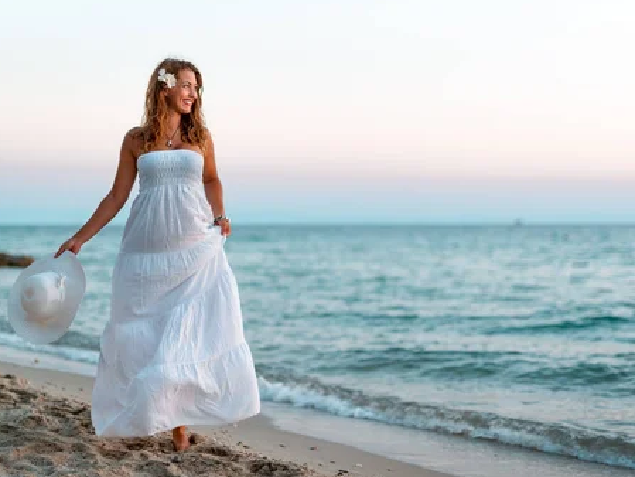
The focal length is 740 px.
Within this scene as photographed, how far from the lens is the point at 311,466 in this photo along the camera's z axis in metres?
4.87

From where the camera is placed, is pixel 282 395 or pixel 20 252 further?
pixel 20 252

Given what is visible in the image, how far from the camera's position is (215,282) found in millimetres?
4311

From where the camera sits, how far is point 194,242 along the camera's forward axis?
426 cm

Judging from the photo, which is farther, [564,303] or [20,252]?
[20,252]

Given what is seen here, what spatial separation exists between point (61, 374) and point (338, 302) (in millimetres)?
9967

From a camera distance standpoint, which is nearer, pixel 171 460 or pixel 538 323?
pixel 171 460

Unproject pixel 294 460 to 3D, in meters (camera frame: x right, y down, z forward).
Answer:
(-0.15, 1.49, 5.00)

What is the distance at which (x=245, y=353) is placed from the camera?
170 inches

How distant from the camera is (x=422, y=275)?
26164mm

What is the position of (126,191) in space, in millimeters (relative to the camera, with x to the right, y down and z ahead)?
(-1137, -278, 4403)

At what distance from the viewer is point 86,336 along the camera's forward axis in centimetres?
1124

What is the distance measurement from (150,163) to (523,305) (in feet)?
43.8

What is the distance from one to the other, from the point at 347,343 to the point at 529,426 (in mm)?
5191

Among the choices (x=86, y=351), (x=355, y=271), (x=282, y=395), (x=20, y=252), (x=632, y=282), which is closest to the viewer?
(x=282, y=395)

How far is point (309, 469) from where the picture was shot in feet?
14.3

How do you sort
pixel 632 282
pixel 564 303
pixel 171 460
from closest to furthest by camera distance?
pixel 171 460 < pixel 564 303 < pixel 632 282

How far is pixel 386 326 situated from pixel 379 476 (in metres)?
8.42

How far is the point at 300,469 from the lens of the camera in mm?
4185

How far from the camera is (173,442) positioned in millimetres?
4530

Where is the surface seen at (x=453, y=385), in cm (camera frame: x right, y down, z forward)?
(148, 160, 815)

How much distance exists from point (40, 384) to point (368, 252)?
41.7 meters

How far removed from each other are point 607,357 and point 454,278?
1455 cm
